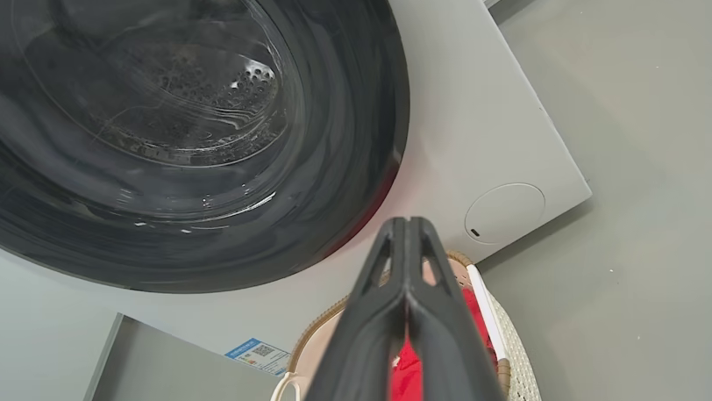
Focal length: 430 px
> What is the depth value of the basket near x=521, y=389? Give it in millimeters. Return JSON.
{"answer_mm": 411}
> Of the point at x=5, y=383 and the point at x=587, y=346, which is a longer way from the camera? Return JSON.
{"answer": "point at x=5, y=383"}
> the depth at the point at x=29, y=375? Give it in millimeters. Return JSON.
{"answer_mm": 1141}
